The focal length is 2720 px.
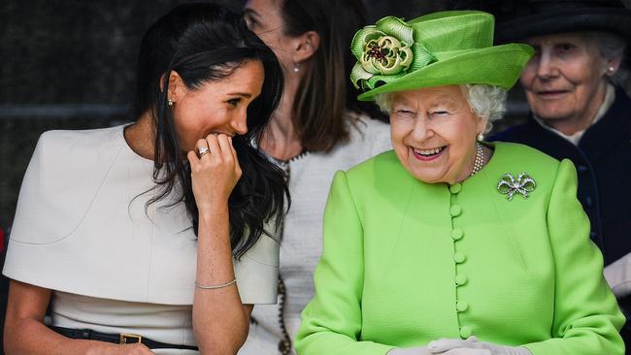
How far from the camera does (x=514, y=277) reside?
316 inches

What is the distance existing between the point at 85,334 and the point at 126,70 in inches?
147

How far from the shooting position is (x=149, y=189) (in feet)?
28.9

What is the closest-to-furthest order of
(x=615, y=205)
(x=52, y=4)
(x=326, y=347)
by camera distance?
(x=326, y=347) → (x=615, y=205) → (x=52, y=4)

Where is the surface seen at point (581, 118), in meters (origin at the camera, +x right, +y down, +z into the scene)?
(1.01, -0.22, 10.36)

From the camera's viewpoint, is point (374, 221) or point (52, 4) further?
point (52, 4)

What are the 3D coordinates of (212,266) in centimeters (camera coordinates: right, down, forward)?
(-32, 28, 848)

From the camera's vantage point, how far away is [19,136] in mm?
12141

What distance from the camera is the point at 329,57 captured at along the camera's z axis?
35.0 ft

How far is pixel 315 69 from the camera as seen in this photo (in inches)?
422

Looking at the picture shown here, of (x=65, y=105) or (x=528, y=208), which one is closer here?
(x=528, y=208)

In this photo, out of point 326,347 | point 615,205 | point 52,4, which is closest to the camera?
point 326,347

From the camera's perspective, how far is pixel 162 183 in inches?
342

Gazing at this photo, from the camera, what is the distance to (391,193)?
8.41 meters

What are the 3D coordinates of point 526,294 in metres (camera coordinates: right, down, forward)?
(0.62, 0.34, 8.01)

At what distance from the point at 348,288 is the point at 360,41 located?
76cm

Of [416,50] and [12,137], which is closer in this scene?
[416,50]

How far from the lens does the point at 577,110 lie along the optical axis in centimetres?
1027

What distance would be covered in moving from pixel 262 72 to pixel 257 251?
2.04 feet

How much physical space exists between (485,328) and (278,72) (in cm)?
132

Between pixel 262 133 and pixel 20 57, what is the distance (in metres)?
3.16

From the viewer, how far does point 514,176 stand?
8.35 metres

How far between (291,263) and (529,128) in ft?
3.48
